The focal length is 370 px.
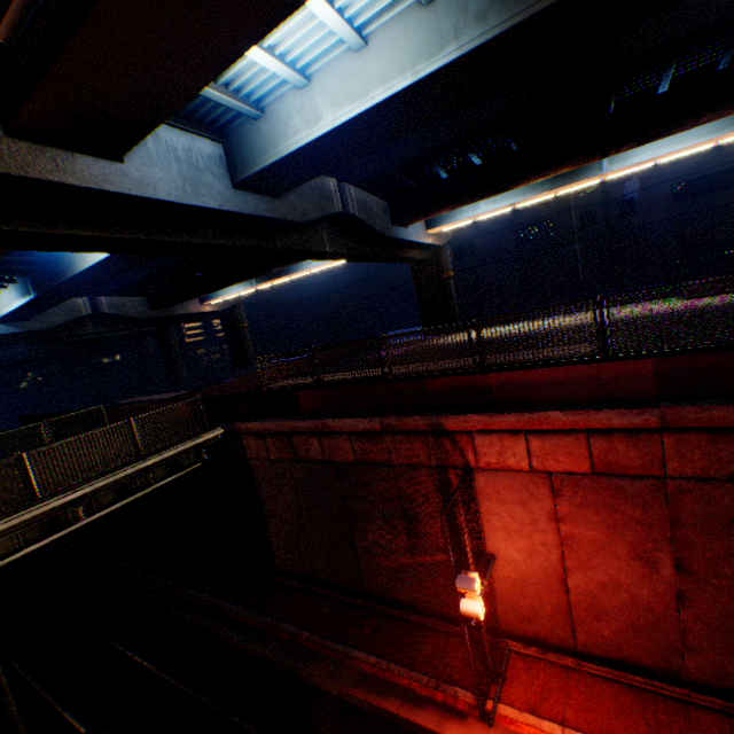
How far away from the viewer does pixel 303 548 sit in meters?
13.1

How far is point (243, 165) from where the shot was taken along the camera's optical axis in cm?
1123

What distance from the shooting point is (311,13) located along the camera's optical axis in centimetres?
781

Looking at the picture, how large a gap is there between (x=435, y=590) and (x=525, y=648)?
2.51 meters

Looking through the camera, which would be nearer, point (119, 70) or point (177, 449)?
point (119, 70)

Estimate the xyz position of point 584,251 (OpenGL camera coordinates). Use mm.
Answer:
(20745, 11002, -35031)

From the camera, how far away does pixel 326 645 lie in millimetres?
10648

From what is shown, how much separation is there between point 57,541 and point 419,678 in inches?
898

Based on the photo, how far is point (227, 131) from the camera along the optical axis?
11234mm

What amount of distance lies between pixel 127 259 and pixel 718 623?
23073mm

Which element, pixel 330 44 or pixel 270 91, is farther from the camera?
pixel 270 91

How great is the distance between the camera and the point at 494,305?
39.2 m

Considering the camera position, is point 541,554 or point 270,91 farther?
point 270,91

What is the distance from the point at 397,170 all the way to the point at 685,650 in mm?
19294

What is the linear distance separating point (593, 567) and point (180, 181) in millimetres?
14116

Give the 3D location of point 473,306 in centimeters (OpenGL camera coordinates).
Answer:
(1295, 735, -4481)

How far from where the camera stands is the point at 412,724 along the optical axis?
8.33 m

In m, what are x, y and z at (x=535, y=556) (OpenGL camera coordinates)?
(4.03, -4.55, -8.80)

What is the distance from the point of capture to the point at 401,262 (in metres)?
27.4

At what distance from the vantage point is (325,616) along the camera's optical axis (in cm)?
1175

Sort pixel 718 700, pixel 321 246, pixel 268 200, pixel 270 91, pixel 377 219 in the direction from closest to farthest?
1. pixel 718 700
2. pixel 270 91
3. pixel 268 200
4. pixel 321 246
5. pixel 377 219

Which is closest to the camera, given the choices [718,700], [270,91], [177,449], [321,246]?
[718,700]

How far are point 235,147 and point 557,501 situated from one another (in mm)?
13146
